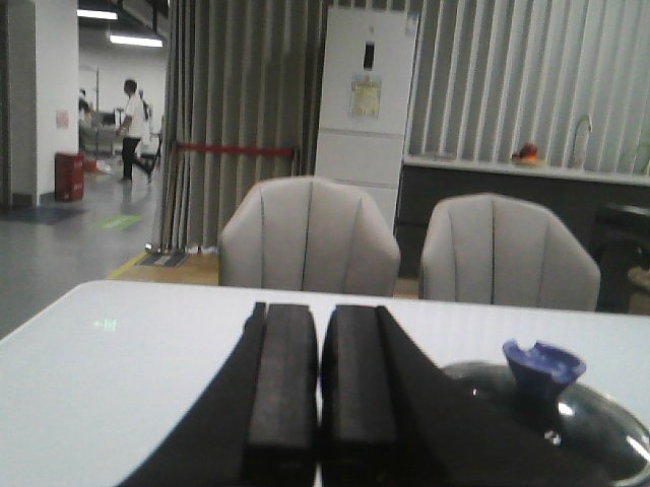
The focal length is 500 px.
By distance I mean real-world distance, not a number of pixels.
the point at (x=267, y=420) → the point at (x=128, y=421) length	478 mm
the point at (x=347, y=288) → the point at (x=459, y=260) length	317 mm
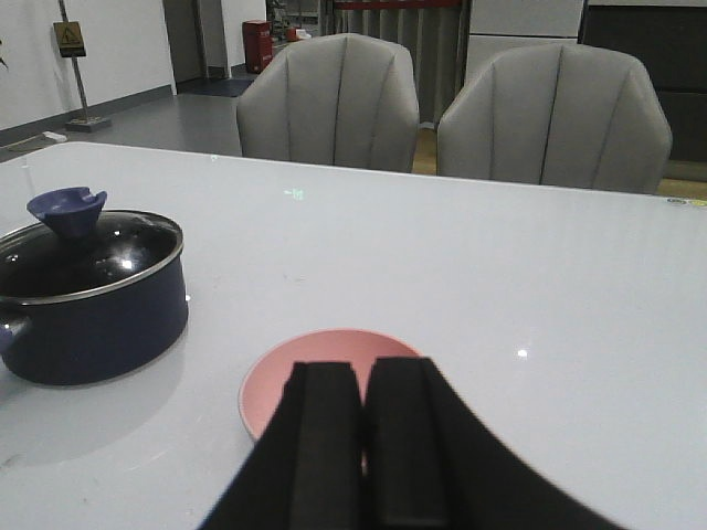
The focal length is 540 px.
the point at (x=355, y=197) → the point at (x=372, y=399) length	743 mm
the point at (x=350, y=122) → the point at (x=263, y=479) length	1393 mm
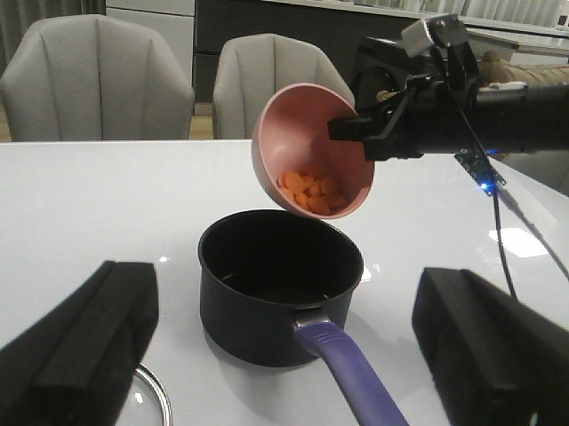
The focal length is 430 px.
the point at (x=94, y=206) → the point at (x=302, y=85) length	392 mm
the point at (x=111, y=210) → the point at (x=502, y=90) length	524 mm
